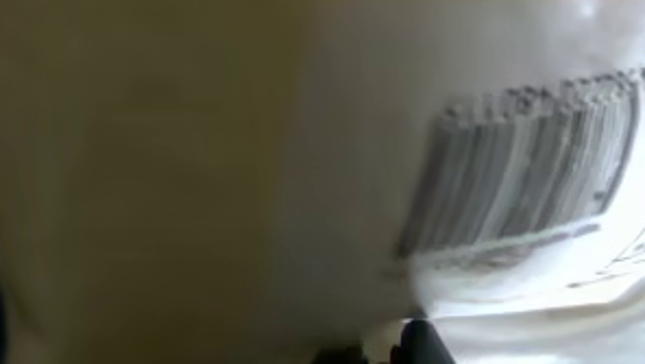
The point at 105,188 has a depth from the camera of 7 cm.
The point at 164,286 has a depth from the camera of 8 cm.
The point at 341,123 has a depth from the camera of 8 cm.
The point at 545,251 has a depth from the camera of 9 cm.
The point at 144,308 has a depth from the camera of 8 cm.
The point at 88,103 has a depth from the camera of 7 cm.
